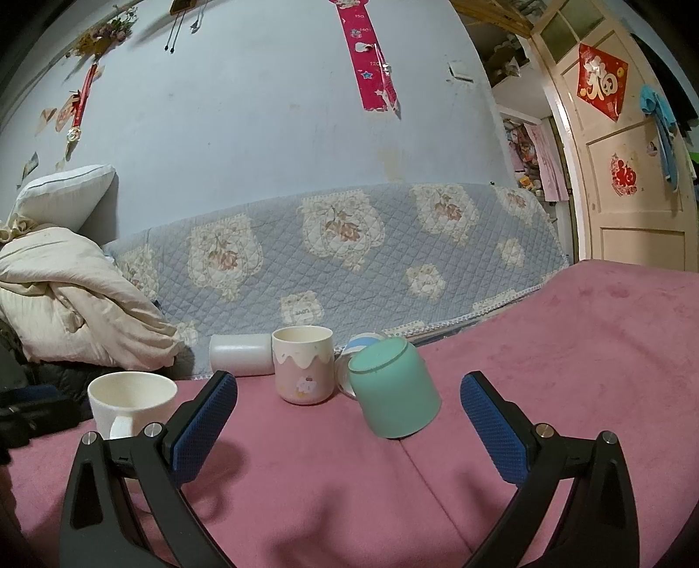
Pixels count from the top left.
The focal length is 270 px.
The pink-and-cream mug near (302, 363) is farther from the camera than the mint-green cup near (396, 387) by 6.4 centimetres.
In the real scene, the pink-and-cream mug near (302, 363) and the white cup near (240, 353) are separated by 15.8 centimetres, point to point.
Of the two, the point at (236, 433) and the white cup near (240, 353), the farther is the white cup near (240, 353).
The image puts the point at (540, 355) at a depth of 31.2 centimetres.
